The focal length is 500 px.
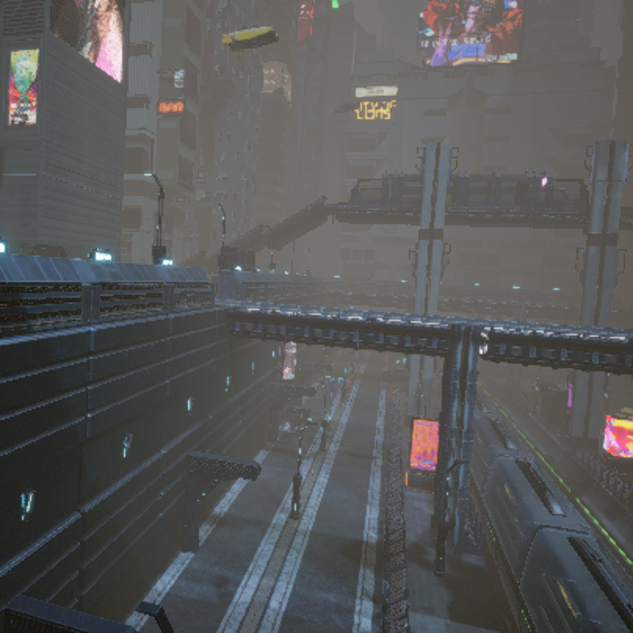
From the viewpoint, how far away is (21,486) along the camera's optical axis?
12747 millimetres

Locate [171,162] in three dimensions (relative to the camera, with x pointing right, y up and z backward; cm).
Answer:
(-1773, 1870, -5794)

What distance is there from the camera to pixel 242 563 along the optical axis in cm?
2435

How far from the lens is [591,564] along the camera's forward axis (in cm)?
1805

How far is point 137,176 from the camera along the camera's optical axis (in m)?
55.5

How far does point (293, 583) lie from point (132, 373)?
1270 cm

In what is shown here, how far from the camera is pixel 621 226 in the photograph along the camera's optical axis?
50.1 m

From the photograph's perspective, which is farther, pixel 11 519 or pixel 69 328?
pixel 69 328

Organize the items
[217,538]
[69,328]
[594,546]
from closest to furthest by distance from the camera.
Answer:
1. [69,328]
2. [594,546]
3. [217,538]

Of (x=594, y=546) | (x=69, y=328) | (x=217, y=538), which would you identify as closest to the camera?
(x=69, y=328)

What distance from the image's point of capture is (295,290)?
5156 centimetres

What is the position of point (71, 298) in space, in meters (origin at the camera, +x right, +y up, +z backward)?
(-7.82, 0.58, -14.90)

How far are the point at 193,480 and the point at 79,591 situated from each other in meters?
8.48

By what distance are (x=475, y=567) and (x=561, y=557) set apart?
7767 mm

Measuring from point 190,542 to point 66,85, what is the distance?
90.0 feet

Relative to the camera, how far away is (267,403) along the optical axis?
40755 mm

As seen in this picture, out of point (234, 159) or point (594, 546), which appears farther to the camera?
point (234, 159)

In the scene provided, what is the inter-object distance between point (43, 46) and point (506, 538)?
120ft

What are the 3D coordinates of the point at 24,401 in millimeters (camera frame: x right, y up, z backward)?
(-7726, -2249, -12279)

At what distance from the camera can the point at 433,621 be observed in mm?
22239

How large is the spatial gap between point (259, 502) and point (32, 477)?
19614mm

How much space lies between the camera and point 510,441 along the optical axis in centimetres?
3114

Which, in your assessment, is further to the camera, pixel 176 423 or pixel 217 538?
pixel 217 538
